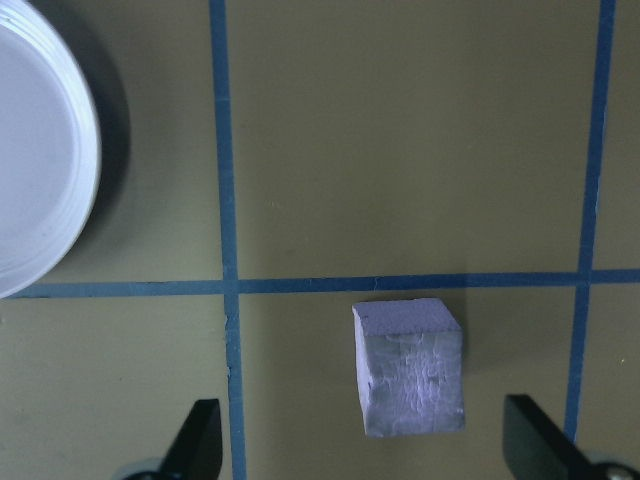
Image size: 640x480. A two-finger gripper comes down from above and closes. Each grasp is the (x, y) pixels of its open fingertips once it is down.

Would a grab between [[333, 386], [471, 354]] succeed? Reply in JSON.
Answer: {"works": true}

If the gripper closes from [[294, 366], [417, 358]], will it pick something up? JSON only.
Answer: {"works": false, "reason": "finger_hits_object"}

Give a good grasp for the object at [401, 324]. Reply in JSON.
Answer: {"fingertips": [[343, 364], [465, 357]]}

